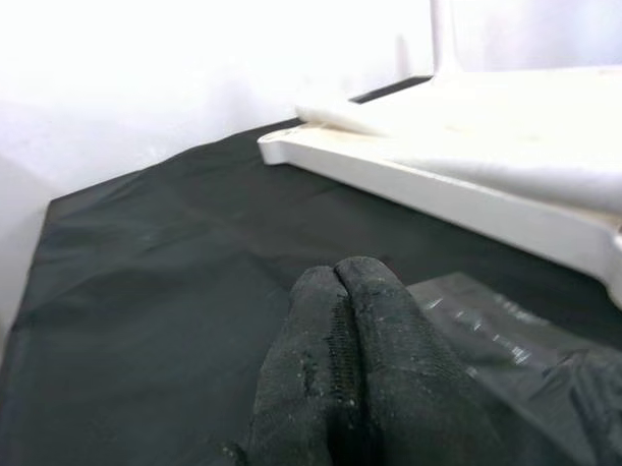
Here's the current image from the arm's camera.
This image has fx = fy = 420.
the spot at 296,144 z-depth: 0.488 meters
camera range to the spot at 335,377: 0.061 meters
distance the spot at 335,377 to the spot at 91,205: 0.598 meters
